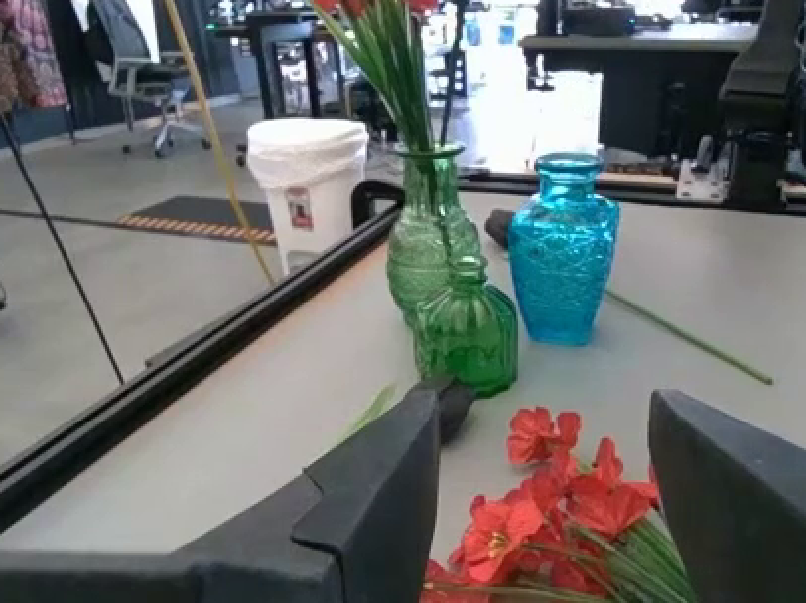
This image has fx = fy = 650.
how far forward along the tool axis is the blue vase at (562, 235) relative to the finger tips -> 318 millimeters.
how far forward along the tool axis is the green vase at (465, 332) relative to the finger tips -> 272 millimeters.
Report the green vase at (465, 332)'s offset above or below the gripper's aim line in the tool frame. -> Down by 86 millimeters.
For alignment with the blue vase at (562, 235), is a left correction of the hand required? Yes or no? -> No.
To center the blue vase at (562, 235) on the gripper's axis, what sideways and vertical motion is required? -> Right by 39 millimeters and down by 36 millimeters.
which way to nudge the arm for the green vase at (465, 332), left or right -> Left.
